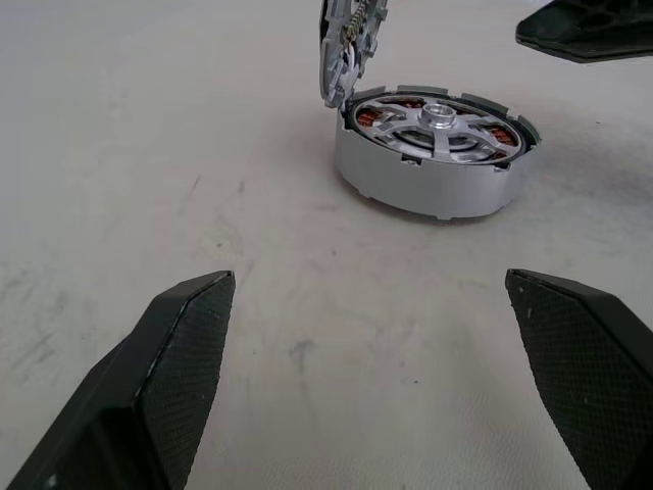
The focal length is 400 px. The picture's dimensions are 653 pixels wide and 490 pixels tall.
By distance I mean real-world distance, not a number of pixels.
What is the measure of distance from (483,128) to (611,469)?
167 millimetres

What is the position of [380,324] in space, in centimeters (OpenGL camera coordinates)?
(1.7, -2.5, -13.0)

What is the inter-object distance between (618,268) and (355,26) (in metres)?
0.154

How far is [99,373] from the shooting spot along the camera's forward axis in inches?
2.41

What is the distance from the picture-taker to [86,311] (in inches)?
4.98

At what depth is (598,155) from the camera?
23.6cm

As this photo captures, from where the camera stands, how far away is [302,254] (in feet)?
0.505

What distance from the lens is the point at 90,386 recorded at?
0.195ft

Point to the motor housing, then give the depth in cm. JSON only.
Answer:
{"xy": [408, 179], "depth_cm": 17.3}

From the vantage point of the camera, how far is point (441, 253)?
0.159m

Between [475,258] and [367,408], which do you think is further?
[475,258]

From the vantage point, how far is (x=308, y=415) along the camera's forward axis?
0.105 m

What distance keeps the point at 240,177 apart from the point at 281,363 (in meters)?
0.107

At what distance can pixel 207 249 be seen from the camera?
0.501ft

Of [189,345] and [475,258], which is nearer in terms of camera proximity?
[189,345]

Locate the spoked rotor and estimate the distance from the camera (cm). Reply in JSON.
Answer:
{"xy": [464, 134], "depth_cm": 18.9}

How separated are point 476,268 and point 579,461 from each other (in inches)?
3.42

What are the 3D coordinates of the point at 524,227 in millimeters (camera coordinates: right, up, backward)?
(88, 9, -177)

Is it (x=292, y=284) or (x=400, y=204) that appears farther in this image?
(x=400, y=204)
